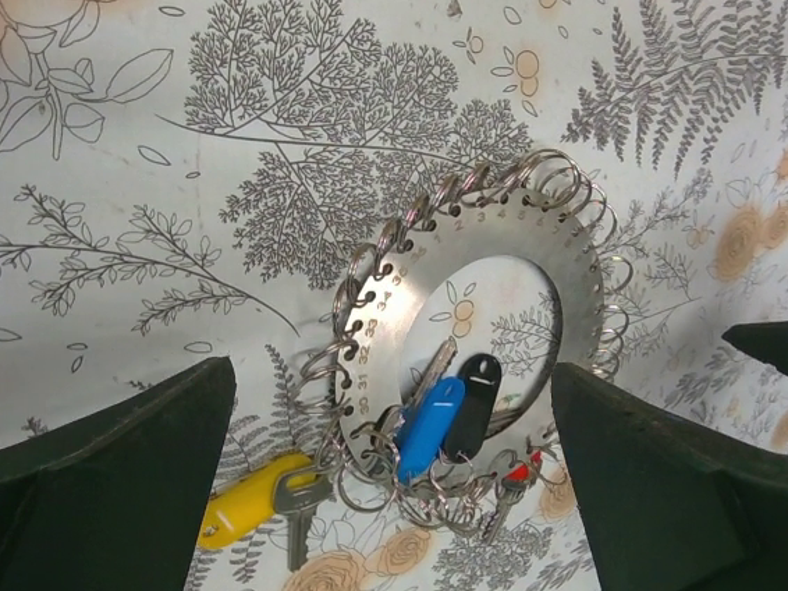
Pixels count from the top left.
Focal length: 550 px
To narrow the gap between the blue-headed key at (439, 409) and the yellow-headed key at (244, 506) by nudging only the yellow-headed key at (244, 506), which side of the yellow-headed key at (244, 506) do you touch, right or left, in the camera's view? left
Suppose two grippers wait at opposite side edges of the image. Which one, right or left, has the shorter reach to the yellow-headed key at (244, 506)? left
